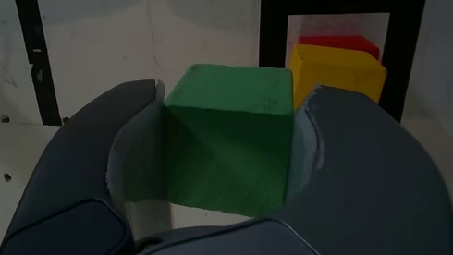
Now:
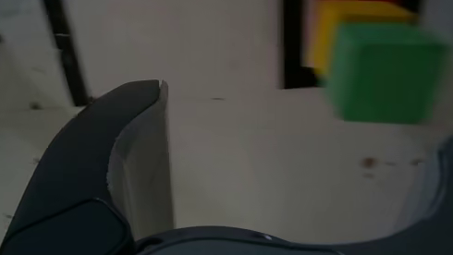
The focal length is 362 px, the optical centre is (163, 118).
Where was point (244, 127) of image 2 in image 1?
hidden
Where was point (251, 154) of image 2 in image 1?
hidden
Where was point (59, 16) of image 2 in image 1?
[34, 31]
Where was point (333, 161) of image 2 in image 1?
hidden
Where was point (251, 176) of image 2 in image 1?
[220, 223]
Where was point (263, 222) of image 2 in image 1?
out of view
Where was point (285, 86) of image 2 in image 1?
hidden
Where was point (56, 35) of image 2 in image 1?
[29, 49]
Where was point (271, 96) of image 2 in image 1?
hidden
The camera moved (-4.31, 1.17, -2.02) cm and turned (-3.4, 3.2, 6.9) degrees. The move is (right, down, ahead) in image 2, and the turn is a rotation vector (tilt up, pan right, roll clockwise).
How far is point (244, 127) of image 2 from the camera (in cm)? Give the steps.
In image 1: hidden, so can't triangulate
Estimated depth ≈ 32.4 cm
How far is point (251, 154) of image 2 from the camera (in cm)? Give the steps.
In image 1: hidden, so can't triangulate
Estimated depth ≈ 33.7 cm
